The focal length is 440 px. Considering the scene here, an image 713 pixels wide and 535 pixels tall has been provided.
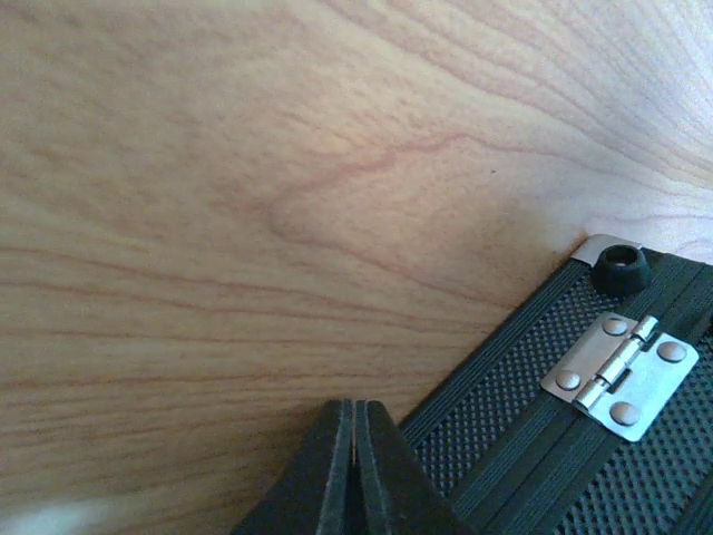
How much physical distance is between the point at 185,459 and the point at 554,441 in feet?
0.275

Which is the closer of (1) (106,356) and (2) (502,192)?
(1) (106,356)

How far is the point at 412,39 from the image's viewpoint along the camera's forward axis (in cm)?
7.6

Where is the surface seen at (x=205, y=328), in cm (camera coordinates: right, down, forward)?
(-2.4, 1.0, 7.3)

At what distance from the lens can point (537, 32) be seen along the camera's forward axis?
95mm

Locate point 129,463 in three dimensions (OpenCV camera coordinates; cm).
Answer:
(-3.8, 3.3, 7.3)

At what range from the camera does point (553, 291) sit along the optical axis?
5.33 inches

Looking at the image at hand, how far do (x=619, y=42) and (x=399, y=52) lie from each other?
80 mm

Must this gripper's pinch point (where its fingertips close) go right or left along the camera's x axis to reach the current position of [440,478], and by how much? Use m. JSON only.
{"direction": "right", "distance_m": 0.021}

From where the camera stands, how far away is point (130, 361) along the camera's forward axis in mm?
67

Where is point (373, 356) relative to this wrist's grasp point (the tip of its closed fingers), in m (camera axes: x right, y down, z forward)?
(0.004, -0.014, 0.007)

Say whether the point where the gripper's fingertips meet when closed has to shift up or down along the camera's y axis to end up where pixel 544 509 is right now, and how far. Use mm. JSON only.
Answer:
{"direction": "down", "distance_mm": 19}

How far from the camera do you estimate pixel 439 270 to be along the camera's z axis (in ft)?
0.345

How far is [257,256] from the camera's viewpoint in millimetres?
74

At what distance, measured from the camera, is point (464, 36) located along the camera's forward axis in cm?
8.3

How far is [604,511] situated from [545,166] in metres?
0.083

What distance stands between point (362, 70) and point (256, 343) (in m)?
0.051

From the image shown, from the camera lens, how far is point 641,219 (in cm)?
17.2

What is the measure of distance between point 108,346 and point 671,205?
0.714 feet

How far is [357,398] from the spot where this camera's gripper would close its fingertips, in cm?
0.9

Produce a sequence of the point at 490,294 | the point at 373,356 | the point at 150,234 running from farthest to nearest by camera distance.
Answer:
the point at 490,294 → the point at 373,356 → the point at 150,234

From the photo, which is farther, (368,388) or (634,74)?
(634,74)

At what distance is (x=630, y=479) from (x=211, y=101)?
0.111 metres

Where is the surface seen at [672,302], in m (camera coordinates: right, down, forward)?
(0.089, 0.009, 0.119)

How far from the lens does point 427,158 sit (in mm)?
89

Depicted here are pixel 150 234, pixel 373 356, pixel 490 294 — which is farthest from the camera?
pixel 490 294

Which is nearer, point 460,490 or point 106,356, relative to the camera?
point 106,356
